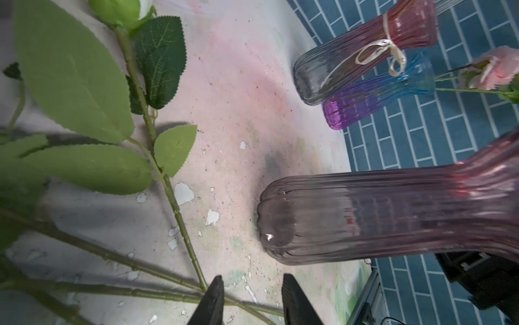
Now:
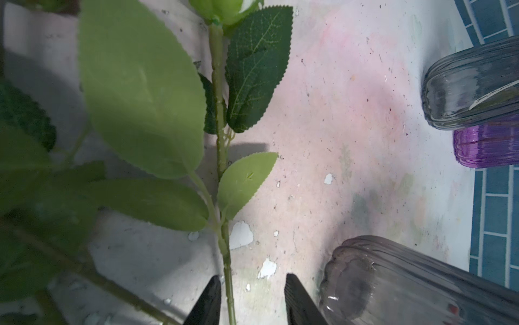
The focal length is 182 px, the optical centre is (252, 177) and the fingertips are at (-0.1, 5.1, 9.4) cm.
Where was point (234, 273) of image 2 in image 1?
[186, 224]
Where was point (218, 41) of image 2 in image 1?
[125, 40]
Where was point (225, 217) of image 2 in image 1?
[165, 173]
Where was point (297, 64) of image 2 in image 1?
[196, 61]
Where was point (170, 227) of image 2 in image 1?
[118, 191]
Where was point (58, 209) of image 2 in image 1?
[5, 180]
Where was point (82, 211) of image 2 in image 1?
[29, 181]
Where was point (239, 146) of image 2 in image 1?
[164, 125]
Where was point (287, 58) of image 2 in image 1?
[185, 53]
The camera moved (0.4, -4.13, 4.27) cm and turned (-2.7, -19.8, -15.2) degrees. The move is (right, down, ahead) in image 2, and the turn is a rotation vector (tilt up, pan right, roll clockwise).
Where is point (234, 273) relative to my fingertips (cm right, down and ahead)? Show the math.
Same point in image 1: (186, 224)
Lens distortion: small
Without the rotation = (186, 224) rotated by (2.7, 19.8, 15.2) degrees = (243, 203)
Disparity in y = 203 − 273 = -70 px
Pixels from centre = 203 − 177 = 26 px
Depth = (focal length × move down − pixels from centre × move ahead) / disparity = (182 × (-4.13) − 26 × 4.27) / (-70) = (-751.66 − 111.02) / (-70) = -862.68 / (-70) = 12.3 cm
Right of the camera ≈ -1.2 cm
Down from the camera ≈ 6.0 cm
Offset = (right, down, depth) − fingertips = (-1.2, 6.0, 12.3) − (-0.1, 5.1, 9.4) = (-1.1, 0.9, 2.9) cm
Between the fingers? no
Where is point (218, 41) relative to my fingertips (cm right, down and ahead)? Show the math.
Same point in image 1: (125, 40)
Lens distortion: small, but non-square pixels can throw off triangulation
Depth ≈ 10.2 cm
Right of the camera ≈ -1.9 cm
Down from the camera ≈ -7.1 cm
Offset = (right, down, depth) − fingertips = (-1.9, -7.1, 10.2) − (-0.1, 5.1, 9.4) = (-1.8, -12.2, 0.8) cm
Between the fingers? no
